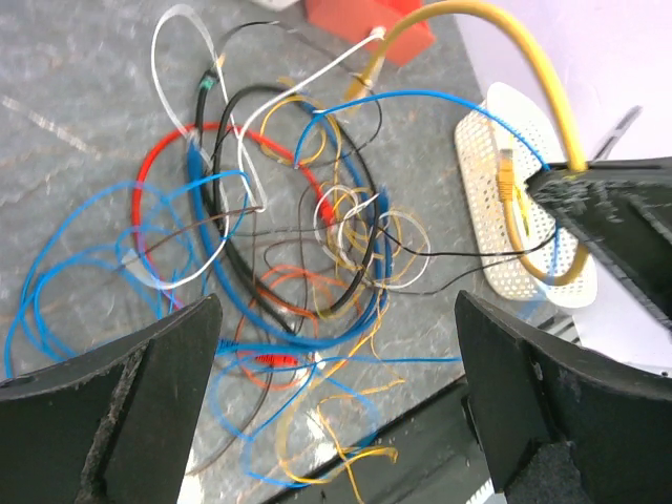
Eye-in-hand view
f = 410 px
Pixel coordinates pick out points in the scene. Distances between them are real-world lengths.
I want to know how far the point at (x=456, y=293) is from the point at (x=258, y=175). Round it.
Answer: 31 centimetres
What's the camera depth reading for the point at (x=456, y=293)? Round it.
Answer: 56 centimetres
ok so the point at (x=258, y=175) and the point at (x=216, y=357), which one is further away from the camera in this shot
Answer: the point at (x=258, y=175)
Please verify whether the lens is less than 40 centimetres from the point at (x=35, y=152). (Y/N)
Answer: Y
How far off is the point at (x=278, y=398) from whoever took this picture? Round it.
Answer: 35 centimetres
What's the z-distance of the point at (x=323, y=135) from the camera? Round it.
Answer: 47 centimetres
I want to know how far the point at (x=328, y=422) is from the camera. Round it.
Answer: 38 centimetres
